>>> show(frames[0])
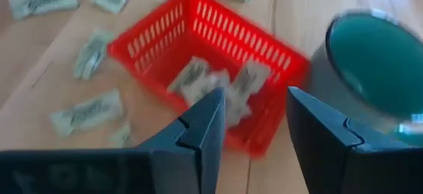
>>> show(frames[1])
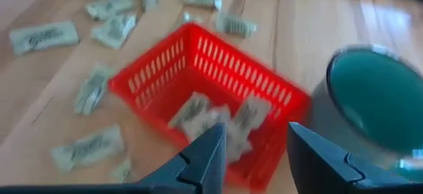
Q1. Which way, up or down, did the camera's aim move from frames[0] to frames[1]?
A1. up

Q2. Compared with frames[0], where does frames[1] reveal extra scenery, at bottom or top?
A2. top

